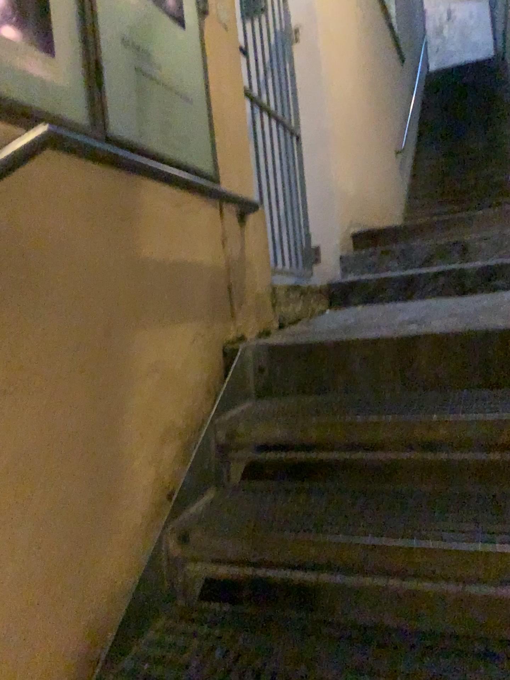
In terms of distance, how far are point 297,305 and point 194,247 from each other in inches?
40.2

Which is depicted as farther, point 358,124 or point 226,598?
point 358,124

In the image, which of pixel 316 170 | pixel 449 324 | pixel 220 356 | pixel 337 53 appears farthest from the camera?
pixel 337 53

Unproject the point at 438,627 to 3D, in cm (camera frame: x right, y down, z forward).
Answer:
(35, 55, 106)

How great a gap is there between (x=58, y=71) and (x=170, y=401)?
2.71ft

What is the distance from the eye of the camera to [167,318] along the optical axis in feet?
5.05

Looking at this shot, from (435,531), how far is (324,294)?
1.93m

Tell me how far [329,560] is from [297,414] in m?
0.46

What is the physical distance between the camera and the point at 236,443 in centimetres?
150

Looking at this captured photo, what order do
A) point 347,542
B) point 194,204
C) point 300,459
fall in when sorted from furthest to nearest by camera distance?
1. point 194,204
2. point 300,459
3. point 347,542

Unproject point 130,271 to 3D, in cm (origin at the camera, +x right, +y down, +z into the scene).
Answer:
(-31, -15, 140)

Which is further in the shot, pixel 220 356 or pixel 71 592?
pixel 220 356

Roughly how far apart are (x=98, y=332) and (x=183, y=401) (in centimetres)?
42

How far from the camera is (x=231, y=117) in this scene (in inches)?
80.4

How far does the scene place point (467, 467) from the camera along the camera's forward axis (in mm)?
1282

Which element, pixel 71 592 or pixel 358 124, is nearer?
pixel 71 592

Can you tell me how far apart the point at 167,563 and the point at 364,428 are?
1.78 feet

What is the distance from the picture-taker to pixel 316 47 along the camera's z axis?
3.58 m

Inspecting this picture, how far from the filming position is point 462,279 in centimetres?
296

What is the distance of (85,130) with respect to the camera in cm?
127

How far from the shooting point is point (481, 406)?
4.64ft

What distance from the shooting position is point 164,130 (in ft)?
5.25

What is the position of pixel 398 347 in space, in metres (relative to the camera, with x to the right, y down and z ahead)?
(0.45, 0.05, 1.76)
